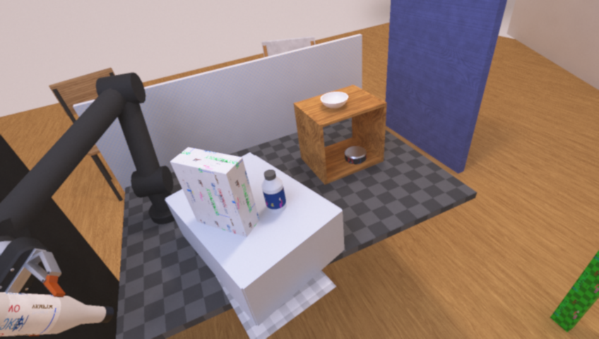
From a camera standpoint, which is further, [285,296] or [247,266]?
[285,296]

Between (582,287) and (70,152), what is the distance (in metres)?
1.777

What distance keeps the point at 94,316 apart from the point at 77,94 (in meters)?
2.258

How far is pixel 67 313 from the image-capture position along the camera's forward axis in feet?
1.721

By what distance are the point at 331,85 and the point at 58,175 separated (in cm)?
106.9

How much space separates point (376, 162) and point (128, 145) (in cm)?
86.7

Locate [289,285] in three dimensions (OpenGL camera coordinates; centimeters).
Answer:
(-2.6, -29.0, -77.0)

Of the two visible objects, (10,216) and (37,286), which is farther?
(37,286)

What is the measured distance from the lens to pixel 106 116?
0.856 metres

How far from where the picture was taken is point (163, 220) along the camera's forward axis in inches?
41.64

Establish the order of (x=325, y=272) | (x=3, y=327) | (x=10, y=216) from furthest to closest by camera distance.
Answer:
(x=325, y=272) → (x=10, y=216) → (x=3, y=327)

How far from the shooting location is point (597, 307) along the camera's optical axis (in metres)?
1.374

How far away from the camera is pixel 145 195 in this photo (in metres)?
1.008

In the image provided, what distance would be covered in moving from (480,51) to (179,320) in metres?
1.919

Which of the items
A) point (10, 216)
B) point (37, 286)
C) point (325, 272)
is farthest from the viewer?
point (325, 272)

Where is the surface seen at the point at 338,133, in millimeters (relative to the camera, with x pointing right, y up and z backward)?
(180, 164, -1417)

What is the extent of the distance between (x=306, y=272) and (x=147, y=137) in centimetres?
64.2

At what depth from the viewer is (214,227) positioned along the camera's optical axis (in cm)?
80.7

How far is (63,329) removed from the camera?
52.6 cm

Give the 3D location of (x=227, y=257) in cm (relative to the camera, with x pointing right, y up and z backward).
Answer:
(-16.8, -20.6, -72.4)

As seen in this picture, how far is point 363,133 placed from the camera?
4.134 feet

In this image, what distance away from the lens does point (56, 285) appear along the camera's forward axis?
1.795ft
